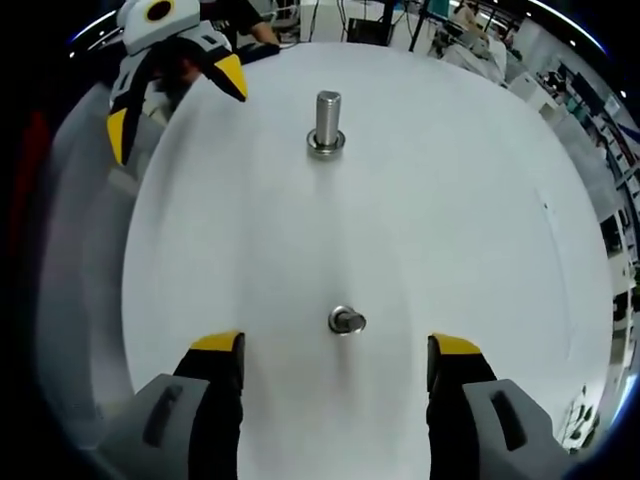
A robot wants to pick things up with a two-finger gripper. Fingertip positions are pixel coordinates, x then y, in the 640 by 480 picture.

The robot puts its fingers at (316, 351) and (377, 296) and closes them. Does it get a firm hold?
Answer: No

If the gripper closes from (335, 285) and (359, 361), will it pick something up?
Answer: Yes

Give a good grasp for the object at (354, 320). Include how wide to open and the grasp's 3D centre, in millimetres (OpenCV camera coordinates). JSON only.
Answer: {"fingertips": [[343, 298], [353, 347]], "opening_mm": 37, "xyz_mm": [15, 56, 142]}

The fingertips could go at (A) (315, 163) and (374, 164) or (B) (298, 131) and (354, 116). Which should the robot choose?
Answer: B

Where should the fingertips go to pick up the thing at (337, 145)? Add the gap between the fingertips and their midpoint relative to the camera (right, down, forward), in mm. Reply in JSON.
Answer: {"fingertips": [[301, 124], [352, 123]], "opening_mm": 45, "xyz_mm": [0, -105, 163]}

